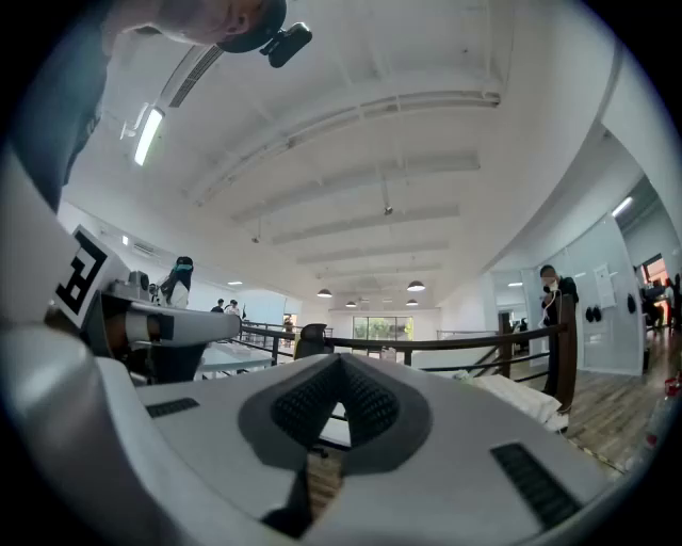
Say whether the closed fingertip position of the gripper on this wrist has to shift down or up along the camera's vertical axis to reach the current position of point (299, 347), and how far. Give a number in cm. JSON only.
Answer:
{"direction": "down", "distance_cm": 62.9}

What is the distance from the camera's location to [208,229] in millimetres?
3837

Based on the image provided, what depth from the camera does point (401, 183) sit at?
282.3 cm

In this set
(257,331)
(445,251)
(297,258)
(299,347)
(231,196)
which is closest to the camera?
(299,347)

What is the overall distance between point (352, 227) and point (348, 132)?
2435 mm

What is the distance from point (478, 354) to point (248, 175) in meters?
5.250

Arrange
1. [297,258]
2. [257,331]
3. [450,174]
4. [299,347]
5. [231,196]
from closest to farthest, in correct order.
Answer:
[299,347] → [257,331] → [450,174] → [231,196] → [297,258]

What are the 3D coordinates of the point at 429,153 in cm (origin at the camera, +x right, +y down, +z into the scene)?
(140.8, -198.3, 206.8)

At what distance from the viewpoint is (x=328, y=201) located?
11.299 feet

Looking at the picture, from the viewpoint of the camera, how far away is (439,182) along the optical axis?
2638mm

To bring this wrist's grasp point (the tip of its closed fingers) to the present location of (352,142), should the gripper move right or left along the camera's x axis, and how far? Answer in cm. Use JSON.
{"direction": "right", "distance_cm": 13.8}

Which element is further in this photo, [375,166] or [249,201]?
[249,201]

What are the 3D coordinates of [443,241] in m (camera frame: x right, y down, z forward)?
(3.177, -1.043, 4.570)

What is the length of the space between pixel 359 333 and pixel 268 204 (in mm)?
5855

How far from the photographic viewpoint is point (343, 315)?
6945 mm

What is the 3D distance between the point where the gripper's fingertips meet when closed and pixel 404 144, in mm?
2974

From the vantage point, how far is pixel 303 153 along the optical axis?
7.395 ft

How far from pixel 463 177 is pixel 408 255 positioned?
122.86 inches

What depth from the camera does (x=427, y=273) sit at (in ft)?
19.993

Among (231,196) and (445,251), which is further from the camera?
(445,251)

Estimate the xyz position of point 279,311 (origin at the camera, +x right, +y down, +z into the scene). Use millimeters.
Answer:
(-2614, 1536, 6219)

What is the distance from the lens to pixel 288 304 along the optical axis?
20.912 ft

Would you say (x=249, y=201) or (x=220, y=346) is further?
(x=249, y=201)

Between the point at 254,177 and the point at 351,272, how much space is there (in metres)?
4.947

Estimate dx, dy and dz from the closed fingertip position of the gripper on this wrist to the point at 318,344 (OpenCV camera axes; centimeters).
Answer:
(-20.3, 52.7, 114.1)

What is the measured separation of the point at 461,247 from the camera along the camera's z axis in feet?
11.854

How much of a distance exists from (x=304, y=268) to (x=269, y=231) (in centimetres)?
251.2
